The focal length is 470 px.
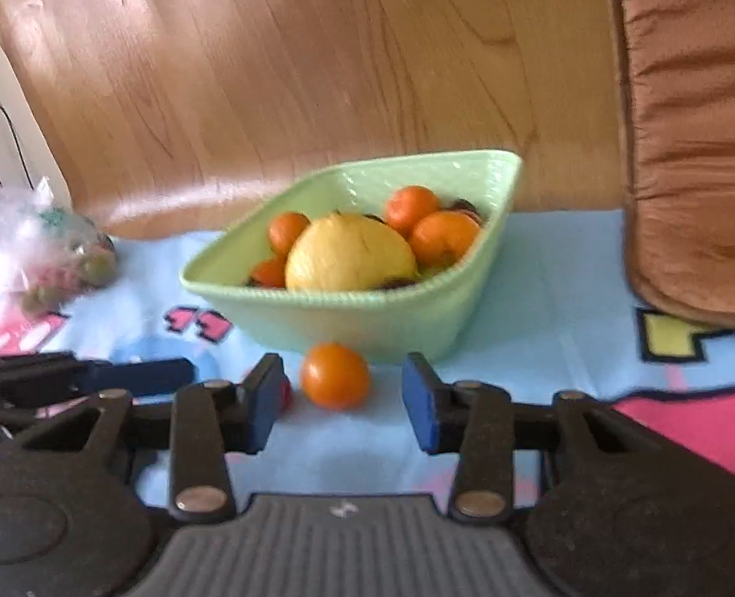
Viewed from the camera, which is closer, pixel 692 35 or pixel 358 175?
pixel 692 35

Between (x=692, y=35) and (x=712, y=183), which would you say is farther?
(x=712, y=183)

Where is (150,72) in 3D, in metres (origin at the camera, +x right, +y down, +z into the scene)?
(-0.228, -0.235, 0.419)

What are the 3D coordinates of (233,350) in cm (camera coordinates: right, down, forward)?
(-7.8, 3.1, 27.0)

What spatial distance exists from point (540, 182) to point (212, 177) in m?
0.339

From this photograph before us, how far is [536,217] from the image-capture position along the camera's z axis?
31.1 centimetres

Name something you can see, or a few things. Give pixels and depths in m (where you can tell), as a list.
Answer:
- pale green bowl [352, 321]: 0.197 m
- brown seat cushion [733, 99]: 0.222 m
- tomato [287, 395]
- small orange fruit [335, 375]: 0.197 m
- big yellow citrus [351, 255]: 0.216 m

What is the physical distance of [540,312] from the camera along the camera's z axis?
224 millimetres

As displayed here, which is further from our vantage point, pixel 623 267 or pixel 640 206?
pixel 640 206

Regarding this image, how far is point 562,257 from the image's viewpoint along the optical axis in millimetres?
260

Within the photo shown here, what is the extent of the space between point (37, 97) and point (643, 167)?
74.2 centimetres

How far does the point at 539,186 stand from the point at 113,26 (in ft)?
1.498

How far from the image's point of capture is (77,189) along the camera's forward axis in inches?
24.48

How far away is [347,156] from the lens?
1.324 ft

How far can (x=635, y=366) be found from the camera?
0.173m

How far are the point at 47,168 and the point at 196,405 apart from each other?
2.494 feet

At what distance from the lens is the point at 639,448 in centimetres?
6.8

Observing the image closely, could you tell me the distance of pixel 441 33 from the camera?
0.980ft
